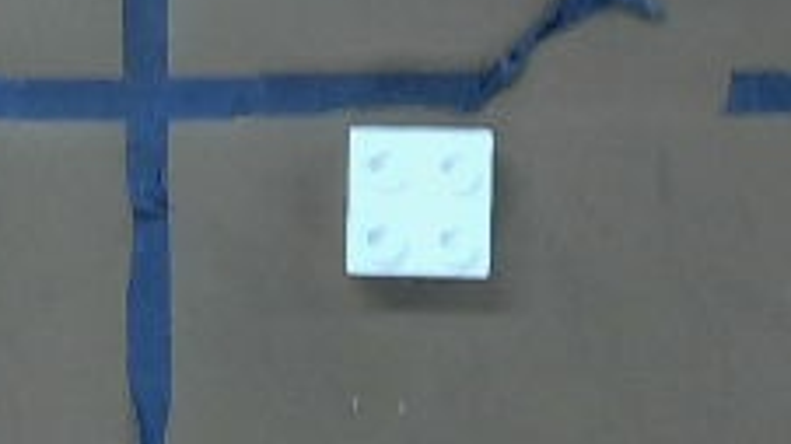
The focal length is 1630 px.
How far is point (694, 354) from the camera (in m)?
0.38
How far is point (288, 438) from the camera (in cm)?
37.7
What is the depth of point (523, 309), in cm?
37.5
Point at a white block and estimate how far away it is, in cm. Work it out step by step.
Pixel: (421, 183)
Opposite edges: (420, 127), (420, 277)
Size in the image = 277 - 127 = 150 px
Actual size ≈ 3.3 cm
Depth = focal length · actual size / size in the image = 1630 · 3.3 / 150 = 35.9 cm
